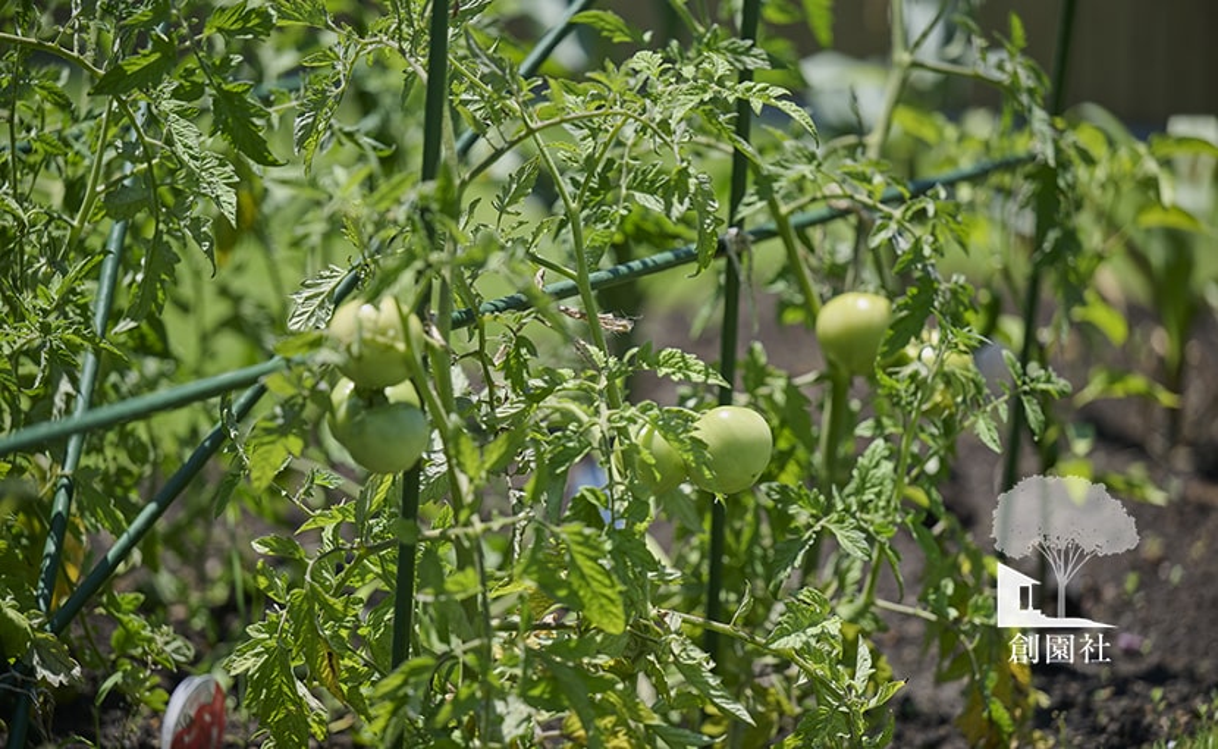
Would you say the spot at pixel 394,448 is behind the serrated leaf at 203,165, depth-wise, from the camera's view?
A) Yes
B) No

B)

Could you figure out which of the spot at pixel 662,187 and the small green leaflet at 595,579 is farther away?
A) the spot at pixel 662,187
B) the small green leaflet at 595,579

A)

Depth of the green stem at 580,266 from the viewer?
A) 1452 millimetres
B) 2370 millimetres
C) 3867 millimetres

A)

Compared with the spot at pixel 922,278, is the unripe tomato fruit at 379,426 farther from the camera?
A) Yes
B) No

B)

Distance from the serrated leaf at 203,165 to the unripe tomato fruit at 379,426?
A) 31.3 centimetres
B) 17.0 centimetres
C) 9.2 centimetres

A)

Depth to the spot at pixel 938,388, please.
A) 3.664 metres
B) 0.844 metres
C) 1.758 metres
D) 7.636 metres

C)

